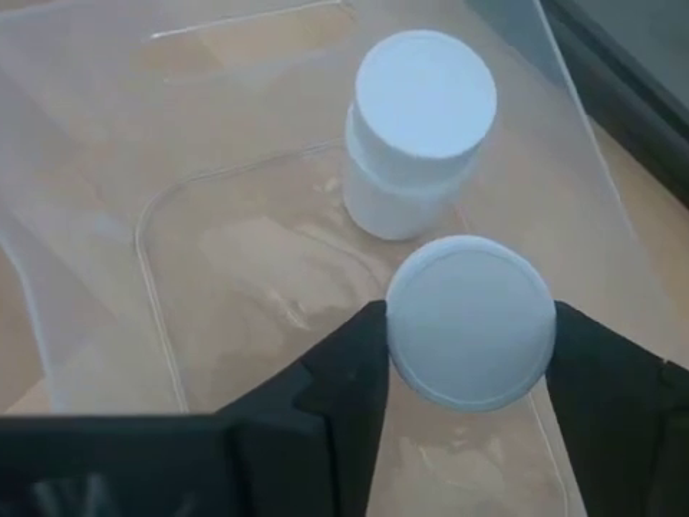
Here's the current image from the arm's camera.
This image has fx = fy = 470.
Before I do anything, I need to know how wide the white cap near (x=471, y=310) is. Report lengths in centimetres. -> Looks like 3.5 cm.
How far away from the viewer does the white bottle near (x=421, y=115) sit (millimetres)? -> 110 mm from the camera.
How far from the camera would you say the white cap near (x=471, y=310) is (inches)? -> It's about 3.9 in away.
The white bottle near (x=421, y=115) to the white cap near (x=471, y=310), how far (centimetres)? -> 4.8 cm or so.
